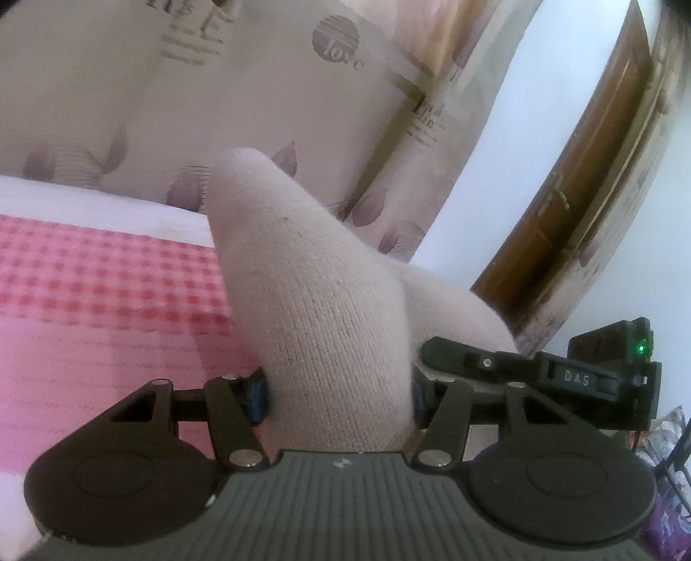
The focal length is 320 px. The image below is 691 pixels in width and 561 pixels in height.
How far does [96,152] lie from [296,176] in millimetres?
322

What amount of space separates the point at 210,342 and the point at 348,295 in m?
0.213

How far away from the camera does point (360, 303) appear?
0.370 ft

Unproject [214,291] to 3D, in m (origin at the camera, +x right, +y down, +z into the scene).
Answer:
(-0.141, 0.001, 0.338)

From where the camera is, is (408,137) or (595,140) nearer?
(408,137)

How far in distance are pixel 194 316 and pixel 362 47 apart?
0.441 metres

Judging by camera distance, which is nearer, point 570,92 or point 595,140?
point 570,92

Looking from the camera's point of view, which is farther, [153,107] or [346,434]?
[153,107]

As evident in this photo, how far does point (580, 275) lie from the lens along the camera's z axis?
1.154 m

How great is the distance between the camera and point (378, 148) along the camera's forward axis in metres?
0.525

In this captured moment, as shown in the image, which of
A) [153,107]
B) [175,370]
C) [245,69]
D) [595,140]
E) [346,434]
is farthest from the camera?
[595,140]

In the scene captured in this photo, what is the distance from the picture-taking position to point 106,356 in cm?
20.1

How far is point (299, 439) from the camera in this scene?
103mm

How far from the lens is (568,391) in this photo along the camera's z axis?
13.2 centimetres

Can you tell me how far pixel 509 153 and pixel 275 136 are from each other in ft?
1.963

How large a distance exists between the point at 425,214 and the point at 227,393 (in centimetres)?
66.8

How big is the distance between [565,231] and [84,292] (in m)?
1.492

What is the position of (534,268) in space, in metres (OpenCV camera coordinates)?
(0.803, -0.093, 1.181)

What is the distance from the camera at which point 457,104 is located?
51.5 centimetres

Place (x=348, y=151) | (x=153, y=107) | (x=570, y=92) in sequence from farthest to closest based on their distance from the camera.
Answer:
(x=570, y=92)
(x=348, y=151)
(x=153, y=107)

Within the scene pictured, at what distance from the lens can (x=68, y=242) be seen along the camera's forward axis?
25.4 centimetres

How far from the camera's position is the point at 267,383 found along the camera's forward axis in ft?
0.363

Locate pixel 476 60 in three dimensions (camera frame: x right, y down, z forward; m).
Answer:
(0.253, -0.437, 0.457)
